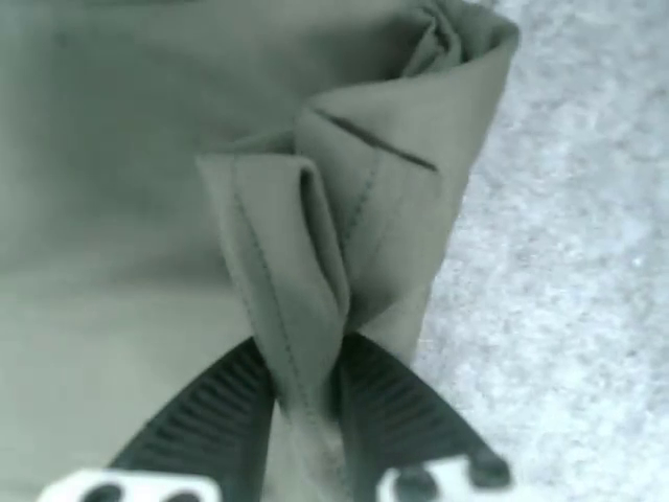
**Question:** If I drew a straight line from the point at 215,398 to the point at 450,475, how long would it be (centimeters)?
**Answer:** 5.3 cm

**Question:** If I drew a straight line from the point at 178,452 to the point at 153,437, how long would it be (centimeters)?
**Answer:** 0.7 cm

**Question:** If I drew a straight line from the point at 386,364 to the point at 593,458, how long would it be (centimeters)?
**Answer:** 11.5 cm

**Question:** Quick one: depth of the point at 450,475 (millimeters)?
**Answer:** 80 mm

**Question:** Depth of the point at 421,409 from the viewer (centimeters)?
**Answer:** 10.2 cm

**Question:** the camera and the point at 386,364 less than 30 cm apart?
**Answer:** yes

